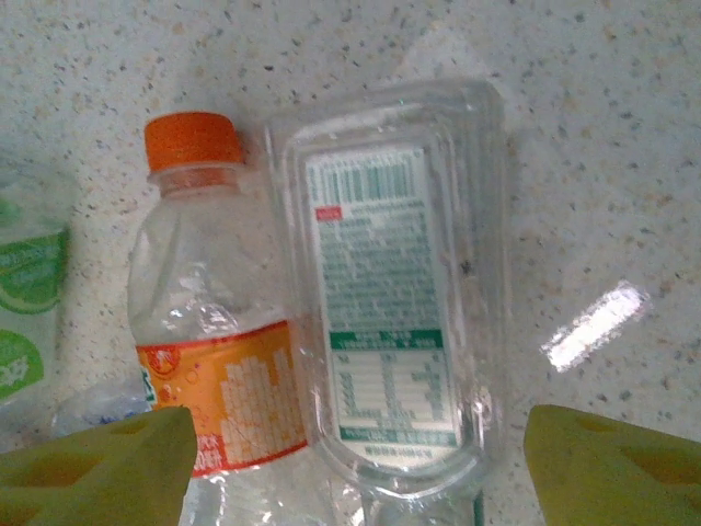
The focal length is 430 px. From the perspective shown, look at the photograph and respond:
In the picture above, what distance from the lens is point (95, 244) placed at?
190 mm

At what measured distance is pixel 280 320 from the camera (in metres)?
0.14

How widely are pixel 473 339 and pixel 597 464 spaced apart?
1.35 inches

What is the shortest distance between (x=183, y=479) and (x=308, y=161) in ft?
0.24

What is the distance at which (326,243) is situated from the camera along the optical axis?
9.8 cm

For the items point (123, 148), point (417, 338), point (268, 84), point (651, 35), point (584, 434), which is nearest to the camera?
point (584, 434)

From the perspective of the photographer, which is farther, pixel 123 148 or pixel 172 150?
pixel 123 148

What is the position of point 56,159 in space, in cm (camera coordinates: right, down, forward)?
(-12.9, -4.7, 18.5)

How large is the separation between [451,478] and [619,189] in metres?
0.10

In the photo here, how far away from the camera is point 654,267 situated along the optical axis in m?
0.14

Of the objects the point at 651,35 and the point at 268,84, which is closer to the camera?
the point at 651,35

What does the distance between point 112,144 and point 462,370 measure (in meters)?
0.17

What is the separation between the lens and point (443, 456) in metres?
0.10

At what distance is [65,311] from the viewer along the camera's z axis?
20.4 centimetres

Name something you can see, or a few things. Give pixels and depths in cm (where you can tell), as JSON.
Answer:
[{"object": "orange-capped bottle", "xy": [208, 329], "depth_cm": 12.5}, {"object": "table", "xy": [613, 164], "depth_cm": 13.1}, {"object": "flat clear bottle", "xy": [394, 297]}]

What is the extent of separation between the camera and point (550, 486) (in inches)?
3.26

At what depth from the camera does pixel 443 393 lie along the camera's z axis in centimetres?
10.0

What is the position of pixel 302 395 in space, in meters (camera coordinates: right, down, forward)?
(-0.016, 0.040, 0.136)
